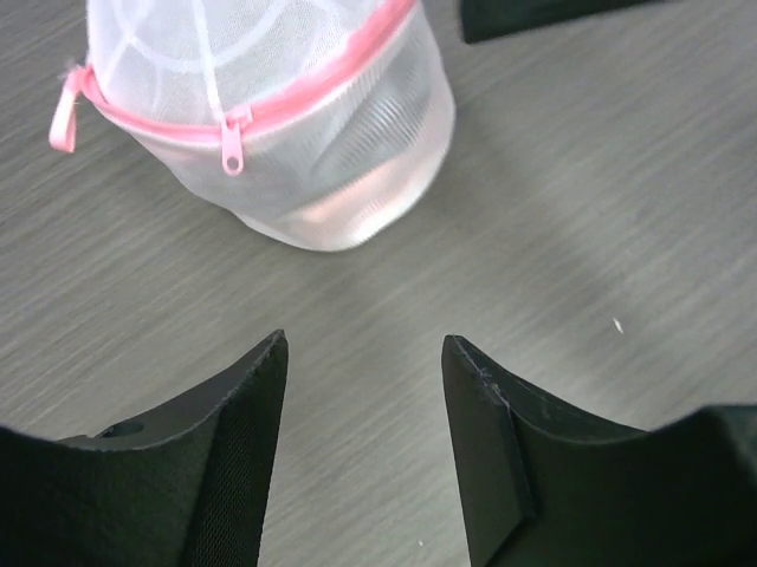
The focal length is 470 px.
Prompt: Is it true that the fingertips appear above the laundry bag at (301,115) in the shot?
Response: No.

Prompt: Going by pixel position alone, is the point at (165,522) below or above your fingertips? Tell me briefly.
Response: In the shot, the point at (165,522) is below the fingertips.

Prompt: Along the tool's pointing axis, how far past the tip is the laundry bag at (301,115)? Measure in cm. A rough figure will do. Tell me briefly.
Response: Still 8 cm.

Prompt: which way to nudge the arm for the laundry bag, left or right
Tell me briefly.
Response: That's left.

